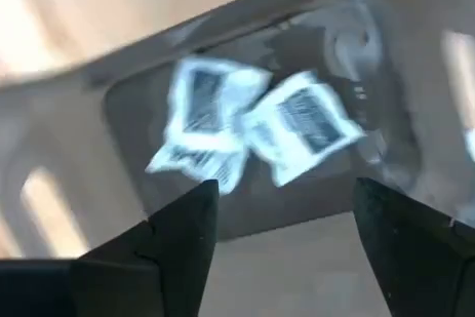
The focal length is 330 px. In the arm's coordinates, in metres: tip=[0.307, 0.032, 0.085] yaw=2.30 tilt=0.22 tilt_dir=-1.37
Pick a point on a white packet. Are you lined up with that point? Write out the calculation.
White packet: at (298, 126)
Where the gripper would land: (299, 135)
Error right in the picture ≈ -0.001 m
Error up in the picture ≈ 0.005 m
Picture right, in the arm's axes = (cos(yaw), sin(yaw)) = (cos(2.30), sin(2.30)) = (-0.666, 0.746)
Picture up, in the arm's axes = (-sin(yaw), cos(yaw)) = (-0.746, -0.666)
Move = error right × picture right + error up × picture up = -0.001 × (-0.666, 0.746) + 0.005 × (-0.746, -0.666) = (-0.003, -0.004) m
New position = tip + move = (0.307, 0.032) + (-0.003, -0.004) = (0.304, 0.028) m
Length of the move = √((-0.003)² + (-0.004)²) = 0.005 m
Lined up (within 0.02 m)? 0.005 < 0.02, so yes
